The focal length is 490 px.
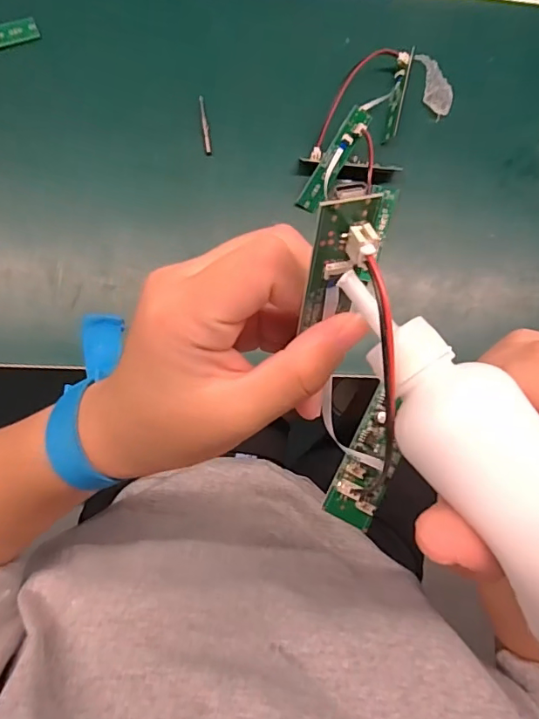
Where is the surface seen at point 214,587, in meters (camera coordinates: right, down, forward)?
(-0.030, 0.127, 0.271)

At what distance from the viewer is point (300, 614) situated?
0.27 meters

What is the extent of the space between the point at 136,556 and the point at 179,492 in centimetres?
13.0

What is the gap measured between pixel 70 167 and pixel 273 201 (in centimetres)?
16.6

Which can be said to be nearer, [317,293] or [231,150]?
[317,293]

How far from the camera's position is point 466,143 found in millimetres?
426

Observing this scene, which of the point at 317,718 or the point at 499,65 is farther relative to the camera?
the point at 499,65

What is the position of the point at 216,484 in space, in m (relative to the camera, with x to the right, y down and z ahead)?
(-0.046, 0.109, 0.424)

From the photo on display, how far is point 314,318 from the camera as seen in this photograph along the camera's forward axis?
6.22 inches

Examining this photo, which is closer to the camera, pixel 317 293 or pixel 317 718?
pixel 317 293

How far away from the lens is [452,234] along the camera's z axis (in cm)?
41.9

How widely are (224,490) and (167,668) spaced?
0.683ft

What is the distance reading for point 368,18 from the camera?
426 mm

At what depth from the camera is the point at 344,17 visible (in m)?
0.42

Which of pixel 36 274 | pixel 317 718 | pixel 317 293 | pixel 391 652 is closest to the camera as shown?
pixel 317 293

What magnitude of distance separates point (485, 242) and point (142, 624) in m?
0.39

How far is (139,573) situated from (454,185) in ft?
1.27

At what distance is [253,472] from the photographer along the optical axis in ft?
1.40

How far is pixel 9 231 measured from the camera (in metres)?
0.38

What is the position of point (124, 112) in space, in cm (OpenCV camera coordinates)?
(-11.9, -20.2, 39.8)

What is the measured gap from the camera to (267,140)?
16.07 inches

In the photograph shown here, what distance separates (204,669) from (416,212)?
1.198 ft

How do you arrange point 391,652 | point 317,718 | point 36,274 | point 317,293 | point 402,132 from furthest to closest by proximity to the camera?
point 402,132 > point 36,274 > point 391,652 > point 317,718 > point 317,293
